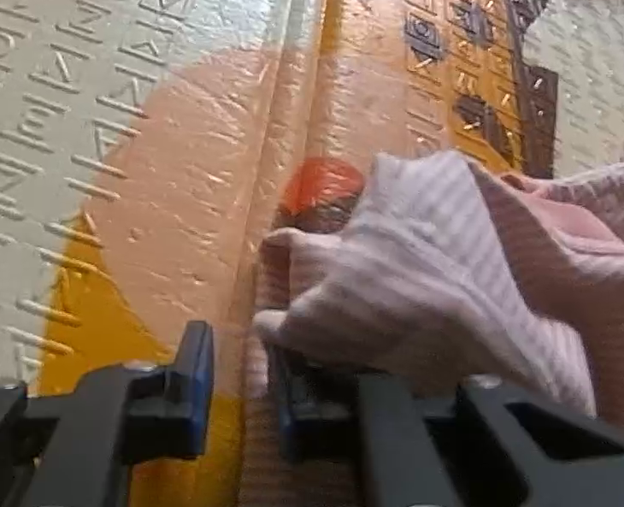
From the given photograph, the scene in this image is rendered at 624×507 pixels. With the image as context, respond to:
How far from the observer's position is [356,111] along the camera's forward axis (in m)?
0.250

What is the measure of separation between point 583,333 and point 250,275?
102 millimetres

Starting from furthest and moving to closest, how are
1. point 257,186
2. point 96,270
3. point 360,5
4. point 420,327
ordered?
point 360,5 > point 257,186 > point 96,270 > point 420,327

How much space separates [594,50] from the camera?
36.6 cm

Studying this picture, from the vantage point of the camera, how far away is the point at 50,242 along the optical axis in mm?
172

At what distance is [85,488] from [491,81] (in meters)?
0.282

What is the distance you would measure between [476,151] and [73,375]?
0.627ft

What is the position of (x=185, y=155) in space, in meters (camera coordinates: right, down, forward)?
(-0.042, -0.033, 0.206)

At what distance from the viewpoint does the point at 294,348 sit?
12.9 centimetres

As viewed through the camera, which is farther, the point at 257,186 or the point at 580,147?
the point at 580,147

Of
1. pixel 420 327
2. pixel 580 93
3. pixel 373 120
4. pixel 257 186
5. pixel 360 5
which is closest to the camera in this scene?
pixel 420 327

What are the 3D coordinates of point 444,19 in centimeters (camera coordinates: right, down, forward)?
(7.0, -11.9, 30.8)

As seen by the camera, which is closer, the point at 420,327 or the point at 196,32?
the point at 420,327

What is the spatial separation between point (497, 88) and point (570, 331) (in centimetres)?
17.3

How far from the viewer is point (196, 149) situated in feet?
0.686

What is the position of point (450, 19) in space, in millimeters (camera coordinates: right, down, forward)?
(75, -120, 310)

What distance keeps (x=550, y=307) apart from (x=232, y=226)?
101 millimetres

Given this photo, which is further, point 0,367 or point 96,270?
point 96,270

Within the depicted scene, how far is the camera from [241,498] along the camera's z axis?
0.160 meters

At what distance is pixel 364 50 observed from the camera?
0.270 metres

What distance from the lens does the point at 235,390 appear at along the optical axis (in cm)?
17.8

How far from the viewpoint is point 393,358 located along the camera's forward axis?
0.419ft

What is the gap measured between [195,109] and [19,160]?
2.58 inches
